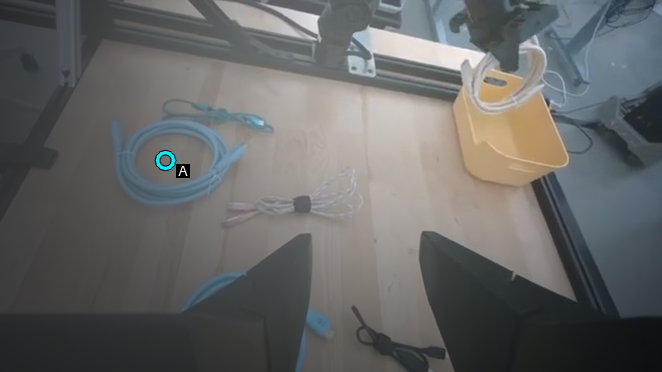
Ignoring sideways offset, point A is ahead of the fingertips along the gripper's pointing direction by 32.2 centimetres.
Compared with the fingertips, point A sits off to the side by 22.7 centimetres left.
